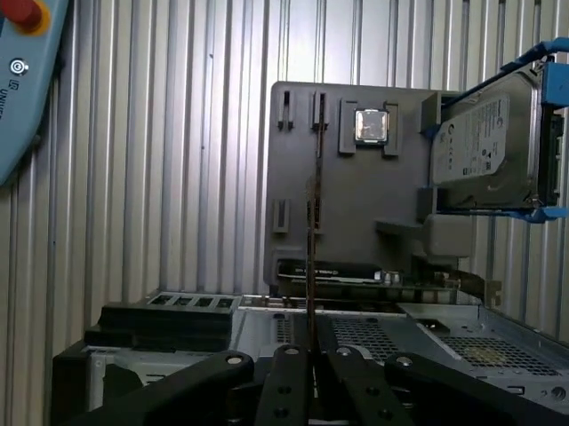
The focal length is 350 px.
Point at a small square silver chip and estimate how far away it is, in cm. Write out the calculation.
Location: (370, 120)
Edge pixels: (371, 109), (371, 143)
Apparent size = 143 - 109 = 34 px
Real size ~ 3.4 cm
Depth = focal length * real size / apparent size = 350 * 3.4 / 34 = 35.0 cm
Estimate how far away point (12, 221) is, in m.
0.369
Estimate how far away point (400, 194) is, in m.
0.372
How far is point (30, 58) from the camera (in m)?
0.335
